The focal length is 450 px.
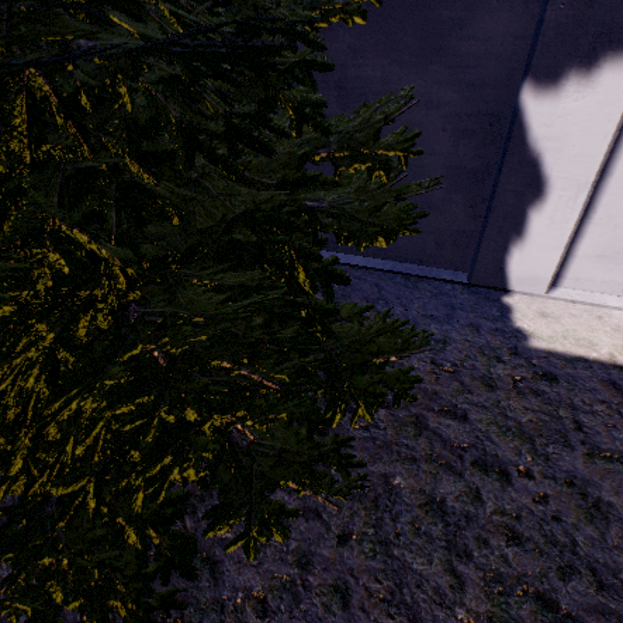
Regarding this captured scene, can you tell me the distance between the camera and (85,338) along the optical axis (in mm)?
3074

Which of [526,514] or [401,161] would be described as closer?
[401,161]

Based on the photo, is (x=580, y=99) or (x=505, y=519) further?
(x=580, y=99)

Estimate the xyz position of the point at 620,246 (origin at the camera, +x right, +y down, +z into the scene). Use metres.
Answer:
(3.66, -0.79, 5.85)

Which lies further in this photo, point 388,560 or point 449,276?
point 449,276

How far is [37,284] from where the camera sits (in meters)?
2.19

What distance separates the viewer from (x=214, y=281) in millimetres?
2399

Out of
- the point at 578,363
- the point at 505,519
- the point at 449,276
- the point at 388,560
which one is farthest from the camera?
the point at 449,276

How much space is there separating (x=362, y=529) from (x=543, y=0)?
16.7ft

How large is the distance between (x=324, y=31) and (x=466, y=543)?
5410 mm

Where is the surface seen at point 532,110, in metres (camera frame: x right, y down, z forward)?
(2.24, -2.09, 4.91)

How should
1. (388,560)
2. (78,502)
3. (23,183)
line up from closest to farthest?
(23,183)
(78,502)
(388,560)

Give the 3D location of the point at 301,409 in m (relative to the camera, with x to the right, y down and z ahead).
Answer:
(-0.10, 0.81, 3.74)

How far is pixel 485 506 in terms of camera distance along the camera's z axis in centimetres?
435

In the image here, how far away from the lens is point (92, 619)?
3.06 meters

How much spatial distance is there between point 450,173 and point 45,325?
16.6 feet

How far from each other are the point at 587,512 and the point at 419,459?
143cm

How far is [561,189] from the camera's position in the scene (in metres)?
5.37

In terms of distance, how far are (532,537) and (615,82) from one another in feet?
13.9

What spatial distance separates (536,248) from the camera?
233 inches

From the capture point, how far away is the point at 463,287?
6.57 metres

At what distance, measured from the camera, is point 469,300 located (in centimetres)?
638

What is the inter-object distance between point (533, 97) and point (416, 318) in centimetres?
276
